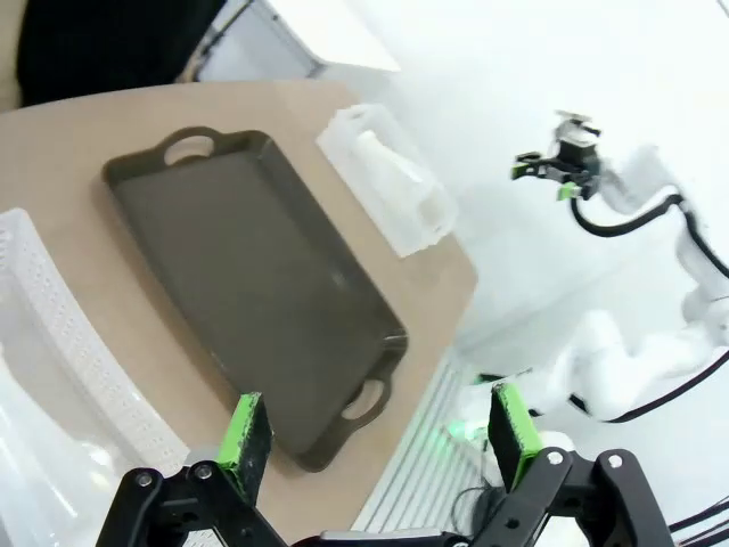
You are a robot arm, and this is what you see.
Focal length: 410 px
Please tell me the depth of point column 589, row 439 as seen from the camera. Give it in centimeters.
I'd estimate 143.5 centimeters.
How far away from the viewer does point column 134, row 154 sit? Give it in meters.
0.385 meters or so.
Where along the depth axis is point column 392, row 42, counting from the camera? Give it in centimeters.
I'd estimate 131.7 centimeters.
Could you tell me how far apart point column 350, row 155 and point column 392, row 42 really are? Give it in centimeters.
roughly 91.0 centimeters
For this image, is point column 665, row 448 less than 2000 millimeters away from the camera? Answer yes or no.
yes
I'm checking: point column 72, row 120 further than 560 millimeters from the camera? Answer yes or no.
no
